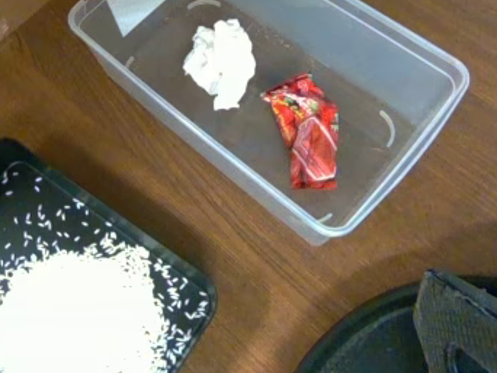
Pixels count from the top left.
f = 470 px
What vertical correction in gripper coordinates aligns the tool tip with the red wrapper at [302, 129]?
11.9 centimetres down

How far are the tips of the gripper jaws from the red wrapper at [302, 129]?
About 35.8 centimetres

